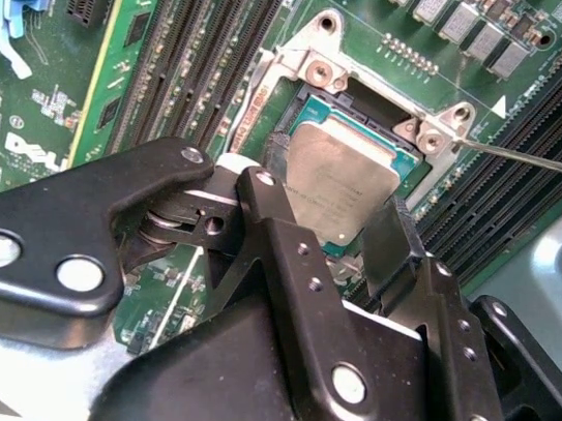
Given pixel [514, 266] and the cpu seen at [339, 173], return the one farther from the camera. Of pixel [514, 266] and the cpu seen at [339, 173], the one sitting further away is pixel [514, 266].
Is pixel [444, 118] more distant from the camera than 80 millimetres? Yes
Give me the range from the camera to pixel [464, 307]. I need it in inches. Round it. In camera coordinates, pixel [464, 307] has a depth of 4 inches.
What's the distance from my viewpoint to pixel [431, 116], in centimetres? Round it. The camera is separated from pixel [431, 116] by 14 centimetres.
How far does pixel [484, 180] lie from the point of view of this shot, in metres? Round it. Pixel [484, 180] lies at roughly 0.15 metres from the camera.
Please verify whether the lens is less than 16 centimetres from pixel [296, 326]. Yes
